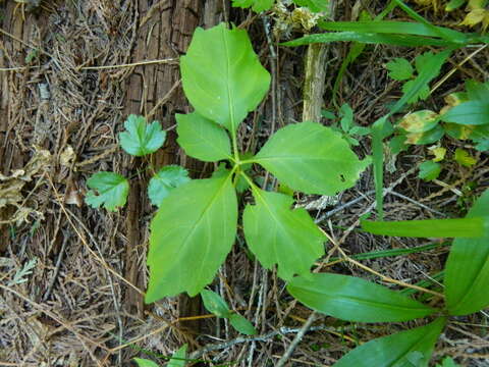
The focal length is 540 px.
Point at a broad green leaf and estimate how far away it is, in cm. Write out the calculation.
Location: (368, 40)
Endpoints: (282, 44), (451, 44)
Span in the image = 451 - 282 = 169 px
True span ≈ 13.6 cm
Depth = focal length · true span / span in the image = 540 · 13.6 / 169 = 43.5 cm
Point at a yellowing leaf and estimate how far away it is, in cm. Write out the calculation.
Location: (425, 137)
Endpoints: (405, 141), (443, 133)
Span in the image = √((443 - 405)² + (141 - 133)²) = 39 px
True span ≈ 3.2 cm
Depth = focal length · true span / span in the image = 540 · 3.2 / 39 = 44.3 cm
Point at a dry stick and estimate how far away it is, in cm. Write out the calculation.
Location: (253, 339)
Endpoints: (189, 354), (330, 327)
Span in the image = √((330 - 189)² + (354 - 327)²) = 144 px
True span ≈ 12.1 cm
Depth = focal length · true span / span in the image = 540 · 12.1 / 144 = 45.4 cm
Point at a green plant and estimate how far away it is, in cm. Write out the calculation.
Location: (215, 197)
Endpoints: (197, 293), (246, 34)
Span in the image = √((246 - 197)² + (293 - 34)²) = 264 px
True span ≈ 19.6 cm
Depth = focal length · true span / span in the image = 540 · 19.6 / 264 = 40.1 cm
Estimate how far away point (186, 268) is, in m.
0.389
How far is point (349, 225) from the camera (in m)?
0.476
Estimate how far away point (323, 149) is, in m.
0.403
